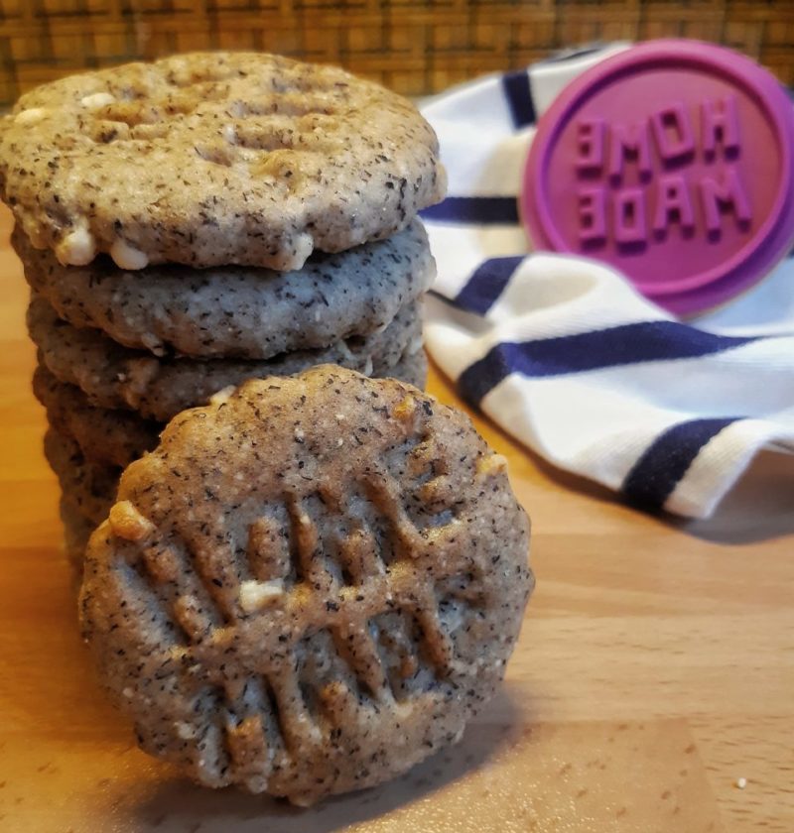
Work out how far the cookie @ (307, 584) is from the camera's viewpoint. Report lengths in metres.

0.222

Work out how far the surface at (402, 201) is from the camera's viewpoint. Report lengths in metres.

0.231

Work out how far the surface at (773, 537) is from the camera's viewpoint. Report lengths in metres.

0.287

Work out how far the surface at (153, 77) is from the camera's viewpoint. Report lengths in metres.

0.257

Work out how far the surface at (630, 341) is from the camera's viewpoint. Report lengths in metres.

0.323

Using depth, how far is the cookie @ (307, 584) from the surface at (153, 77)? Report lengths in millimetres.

95

